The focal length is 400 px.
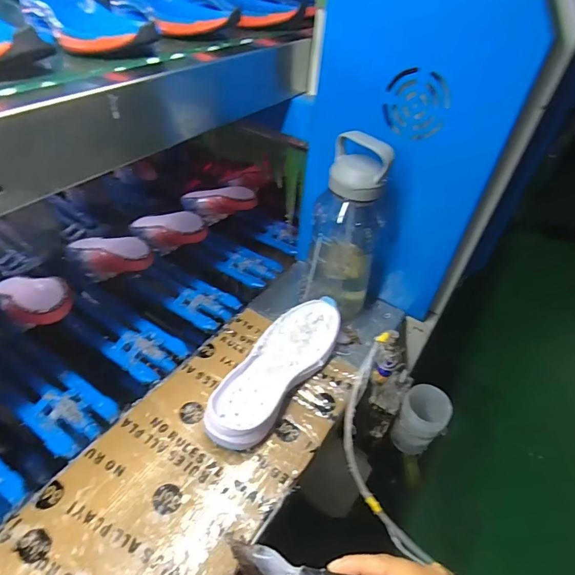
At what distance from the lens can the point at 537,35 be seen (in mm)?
428

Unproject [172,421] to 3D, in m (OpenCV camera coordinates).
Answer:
(-0.157, 0.182, 0.541)

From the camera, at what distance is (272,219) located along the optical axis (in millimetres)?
996

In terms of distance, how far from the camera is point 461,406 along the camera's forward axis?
1.87 meters

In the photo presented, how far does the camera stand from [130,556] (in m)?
0.43

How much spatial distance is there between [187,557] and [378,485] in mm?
1007

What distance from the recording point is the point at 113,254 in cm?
69.2

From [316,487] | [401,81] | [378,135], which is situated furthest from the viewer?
[316,487]

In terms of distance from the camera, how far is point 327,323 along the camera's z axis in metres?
0.65

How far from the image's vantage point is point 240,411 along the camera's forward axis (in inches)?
21.02

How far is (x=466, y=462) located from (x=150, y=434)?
6.155ft

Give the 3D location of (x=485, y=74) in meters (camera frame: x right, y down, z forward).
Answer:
(0.241, -0.260, 0.485)

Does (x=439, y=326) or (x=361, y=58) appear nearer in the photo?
(x=361, y=58)

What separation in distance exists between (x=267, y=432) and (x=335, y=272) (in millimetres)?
280

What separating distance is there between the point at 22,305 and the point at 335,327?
48.1 centimetres

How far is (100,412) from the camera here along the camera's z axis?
58.9 centimetres

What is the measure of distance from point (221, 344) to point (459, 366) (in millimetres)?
1492

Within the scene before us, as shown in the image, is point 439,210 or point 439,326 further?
point 439,326

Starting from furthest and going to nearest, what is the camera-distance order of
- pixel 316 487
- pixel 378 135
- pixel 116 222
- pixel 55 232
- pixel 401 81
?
pixel 316 487 → pixel 116 222 → pixel 55 232 → pixel 378 135 → pixel 401 81

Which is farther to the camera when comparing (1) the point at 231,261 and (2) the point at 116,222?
(2) the point at 116,222

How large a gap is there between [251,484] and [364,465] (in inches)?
27.18

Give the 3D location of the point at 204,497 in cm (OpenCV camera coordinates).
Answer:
(-9.9, 25.2, 47.7)

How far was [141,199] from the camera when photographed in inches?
39.65
